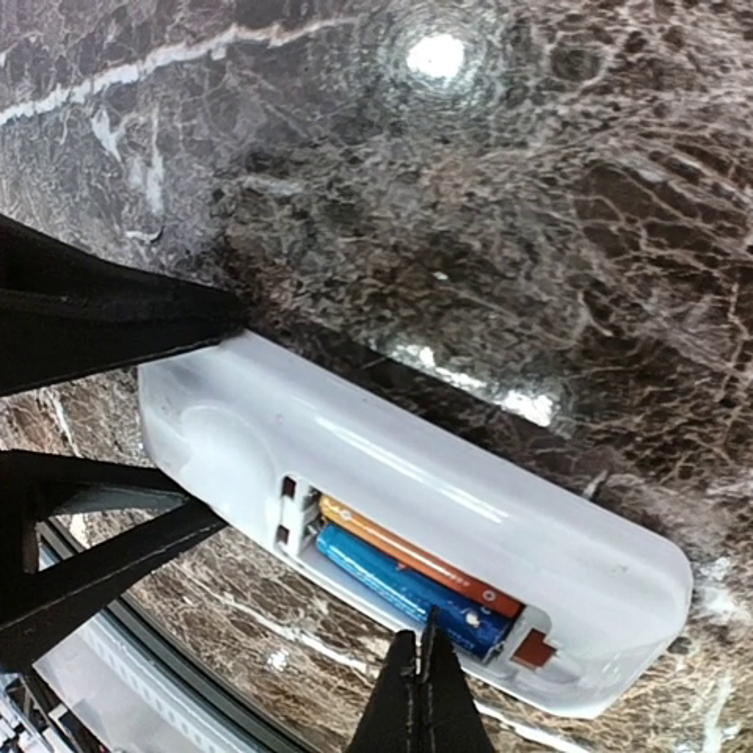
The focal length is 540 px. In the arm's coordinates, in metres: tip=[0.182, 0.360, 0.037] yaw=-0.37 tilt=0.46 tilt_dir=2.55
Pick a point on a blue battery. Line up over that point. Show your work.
Blue battery: pixel (472, 626)
Where the gripper would land: (469, 575)
Gap right in the picture ~ 0.008 m
Gap up in the picture ~ 0.006 m (as if seen from straight overhead; perspective puts the point's pixel below the landing spot)
Picture right, in the arm's axes = (cos(yaw), sin(yaw)) = (cos(-0.37), sin(-0.37)) = (0.932, -0.362)
Picture up, in the arm's axes = (-sin(yaw), cos(yaw)) = (0.362, 0.932)
Move = gap right * picture right + gap up * picture up = 0.008 * (0.932, -0.362) + 0.006 * (0.362, 0.932) = (0.010, 0.003) m
Goal = tip + move = (0.182, 0.360) + (0.010, 0.003) = (0.192, 0.363) m
Distance to move = sqrt(0.010**2 + 0.003**2) = 0.010 m
Already lined up (within 0.02 m)? 0.010 < 0.02, so yes
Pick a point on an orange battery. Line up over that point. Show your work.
Orange battery: pixel (364, 529)
Where the gripper would land: (469, 575)
Gap right in the picture ~ -0.015 m
Gap up in the picture ~ 0.020 m
Picture right, in the arm's axes = (cos(yaw), sin(yaw)) = (cos(-0.37), sin(-0.37)) = (0.932, -0.362)
Picture up, in the arm's axes = (-sin(yaw), cos(yaw)) = (0.362, 0.932)
Move = gap right * picture right + gap up * picture up = -0.015 * (0.932, -0.362) + 0.020 * (0.362, 0.932) = (-0.007, 0.024) m
Goal = tip + move = (0.182, 0.360) + (-0.007, 0.024) = (0.175, 0.384) m
Distance to move = sqrt((-0.007)**2 + 0.024**2) = 0.025 m
Already lined up (within 0.02 m)? 0.025 >= 0.02, so no
